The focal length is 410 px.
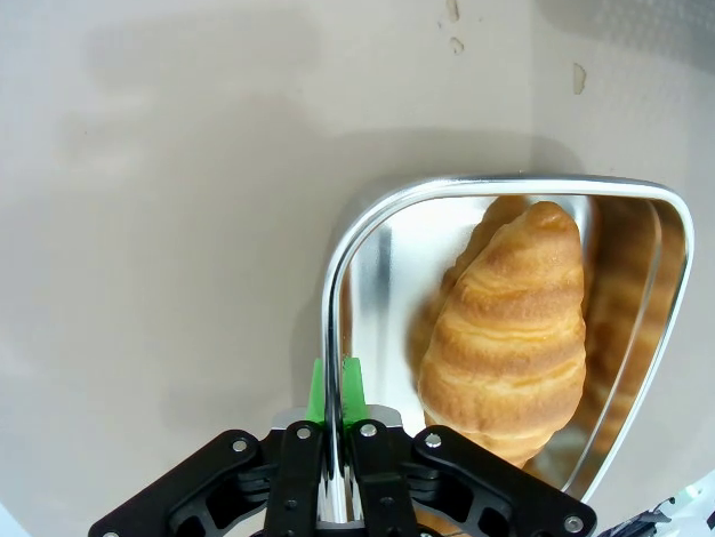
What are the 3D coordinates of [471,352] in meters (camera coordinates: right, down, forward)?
(0.039, 0.029, 0.137)

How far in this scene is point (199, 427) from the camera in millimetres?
178

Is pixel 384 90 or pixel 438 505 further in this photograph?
pixel 384 90

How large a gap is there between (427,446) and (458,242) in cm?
7.9

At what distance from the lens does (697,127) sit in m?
0.150

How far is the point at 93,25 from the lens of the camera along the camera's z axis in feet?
0.344

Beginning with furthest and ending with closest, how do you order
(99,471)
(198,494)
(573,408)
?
(99,471), (573,408), (198,494)

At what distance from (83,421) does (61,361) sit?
0.038 m

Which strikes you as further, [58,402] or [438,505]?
[58,402]

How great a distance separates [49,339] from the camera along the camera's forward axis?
14.9cm

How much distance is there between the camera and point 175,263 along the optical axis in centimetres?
14.5

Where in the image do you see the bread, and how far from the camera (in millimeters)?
(508, 326), 132 millimeters

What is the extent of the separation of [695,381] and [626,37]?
9.96 inches

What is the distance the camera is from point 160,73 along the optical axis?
0.117 m

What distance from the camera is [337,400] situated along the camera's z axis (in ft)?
0.417

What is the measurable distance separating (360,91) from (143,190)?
0.272ft

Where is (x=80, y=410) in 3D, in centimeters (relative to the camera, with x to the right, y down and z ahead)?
(-13.9, 7.1, 16.6)

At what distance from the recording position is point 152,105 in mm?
121
